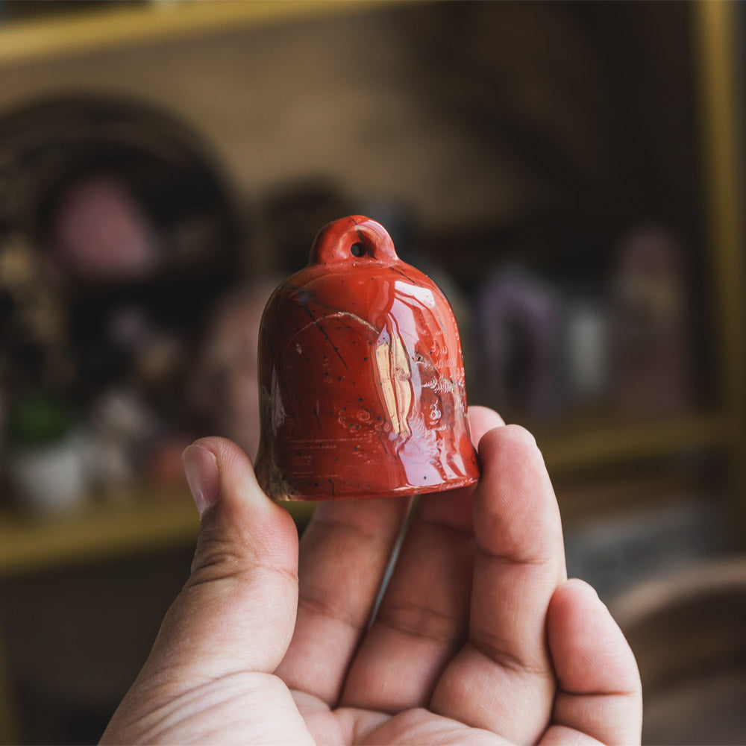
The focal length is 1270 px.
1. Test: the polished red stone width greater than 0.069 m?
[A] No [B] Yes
[A]
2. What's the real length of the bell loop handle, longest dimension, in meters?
0.017 m
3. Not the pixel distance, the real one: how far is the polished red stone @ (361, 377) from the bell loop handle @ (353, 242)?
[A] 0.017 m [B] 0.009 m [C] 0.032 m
[C]
